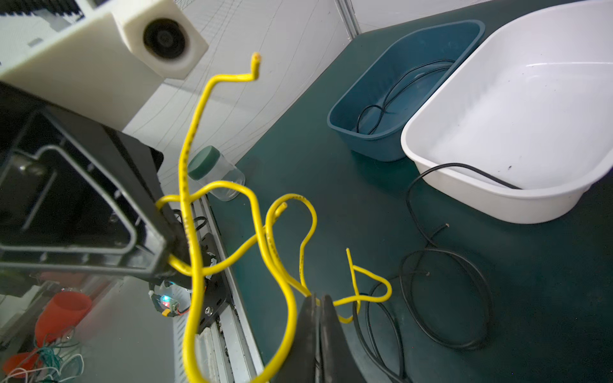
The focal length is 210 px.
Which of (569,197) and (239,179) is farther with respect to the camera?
(239,179)

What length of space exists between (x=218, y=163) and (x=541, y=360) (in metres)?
0.534

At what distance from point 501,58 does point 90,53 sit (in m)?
0.417

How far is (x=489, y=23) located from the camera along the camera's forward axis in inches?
16.22

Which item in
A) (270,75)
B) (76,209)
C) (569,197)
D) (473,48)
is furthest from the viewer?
(270,75)

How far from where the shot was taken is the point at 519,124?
25.8 cm

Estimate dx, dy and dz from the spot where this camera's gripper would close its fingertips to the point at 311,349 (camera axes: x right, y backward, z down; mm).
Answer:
(-1, 32, -6)

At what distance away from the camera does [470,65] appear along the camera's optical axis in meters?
0.277

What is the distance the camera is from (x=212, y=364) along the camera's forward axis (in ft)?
0.942

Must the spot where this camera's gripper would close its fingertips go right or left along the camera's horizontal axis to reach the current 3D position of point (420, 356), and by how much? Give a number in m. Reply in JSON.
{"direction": "right", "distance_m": 0.090}

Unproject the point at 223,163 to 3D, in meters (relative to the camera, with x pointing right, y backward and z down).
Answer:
(-0.217, -0.502, -0.046)

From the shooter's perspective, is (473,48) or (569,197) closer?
(569,197)

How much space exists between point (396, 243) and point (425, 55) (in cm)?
35.1

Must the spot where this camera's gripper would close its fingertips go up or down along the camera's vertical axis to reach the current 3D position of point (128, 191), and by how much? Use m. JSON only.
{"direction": "up", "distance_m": 0.048}

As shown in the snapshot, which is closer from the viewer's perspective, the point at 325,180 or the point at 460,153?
the point at 460,153

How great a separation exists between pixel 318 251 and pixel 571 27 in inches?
15.52

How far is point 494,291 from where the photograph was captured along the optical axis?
18.6 centimetres

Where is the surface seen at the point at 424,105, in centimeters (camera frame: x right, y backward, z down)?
(13.4, -27.0, -9.2)

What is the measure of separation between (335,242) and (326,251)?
0.017m

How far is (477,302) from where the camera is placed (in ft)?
0.616

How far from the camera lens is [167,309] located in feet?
1.226

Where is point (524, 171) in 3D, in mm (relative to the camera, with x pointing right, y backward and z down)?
(217, -226, -13)

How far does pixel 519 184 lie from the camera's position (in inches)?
8.70

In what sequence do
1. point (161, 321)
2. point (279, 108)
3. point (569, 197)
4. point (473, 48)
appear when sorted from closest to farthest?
point (569, 197) → point (473, 48) → point (161, 321) → point (279, 108)

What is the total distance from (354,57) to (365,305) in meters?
0.649

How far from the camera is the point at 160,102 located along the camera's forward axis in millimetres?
546

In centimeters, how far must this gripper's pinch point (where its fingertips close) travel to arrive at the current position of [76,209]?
11.8
